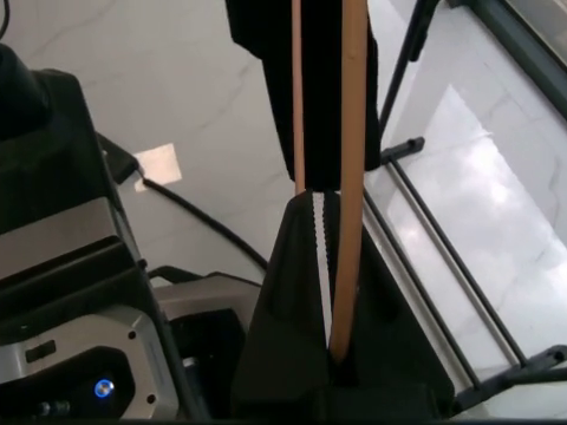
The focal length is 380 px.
### Pixel 196,69 closer than 3000 millimetres to the lens? Answer yes or no.
Yes

### Pixel 106,322 closer than 520 millimetres to the lens? Answer yes or no.
Yes

### Pixel 45,366 closer than 100 millimetres to the lens? Answer yes or no.
No

